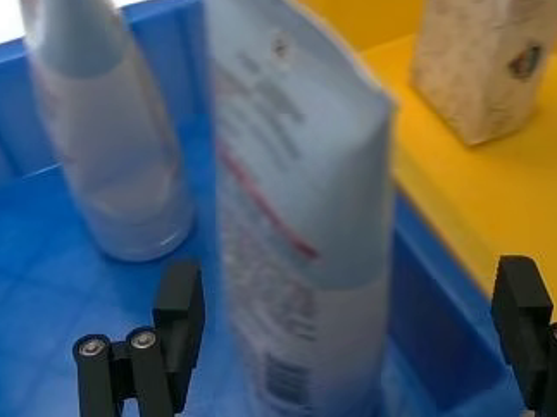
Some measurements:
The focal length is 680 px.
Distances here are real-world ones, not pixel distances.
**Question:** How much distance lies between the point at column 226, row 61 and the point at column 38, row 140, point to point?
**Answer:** 7.9 inches

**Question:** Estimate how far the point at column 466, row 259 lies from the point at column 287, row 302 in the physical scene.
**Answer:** 2.9 inches

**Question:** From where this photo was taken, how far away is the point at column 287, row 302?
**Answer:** 6.6 inches

